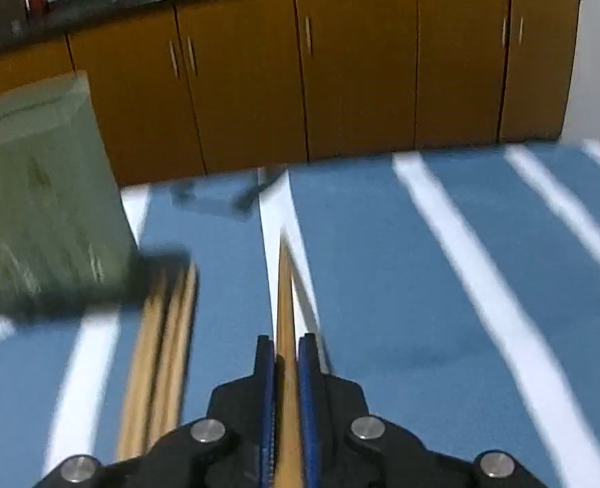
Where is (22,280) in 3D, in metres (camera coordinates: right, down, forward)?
(-0.196, 0.026, 0.249)

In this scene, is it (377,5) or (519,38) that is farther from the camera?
(519,38)

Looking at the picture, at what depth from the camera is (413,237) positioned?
31.3 centimetres

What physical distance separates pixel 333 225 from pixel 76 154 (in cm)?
19.9

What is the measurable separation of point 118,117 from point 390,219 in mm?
1289

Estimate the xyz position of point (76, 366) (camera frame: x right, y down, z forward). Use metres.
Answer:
(-0.143, 0.079, 0.234)

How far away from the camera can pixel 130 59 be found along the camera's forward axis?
3.954 ft

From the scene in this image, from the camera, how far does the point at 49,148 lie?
19.4cm

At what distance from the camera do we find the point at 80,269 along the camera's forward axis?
0.833ft

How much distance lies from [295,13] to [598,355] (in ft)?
4.261

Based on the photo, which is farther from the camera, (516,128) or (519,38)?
(516,128)

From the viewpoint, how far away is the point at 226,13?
1.173 metres

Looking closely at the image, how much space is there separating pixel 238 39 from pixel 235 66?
0.096 metres

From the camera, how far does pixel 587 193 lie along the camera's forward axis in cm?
34.6

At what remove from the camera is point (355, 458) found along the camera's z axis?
70mm

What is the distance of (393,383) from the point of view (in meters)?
0.216

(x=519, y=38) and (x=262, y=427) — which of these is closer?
(x=262, y=427)
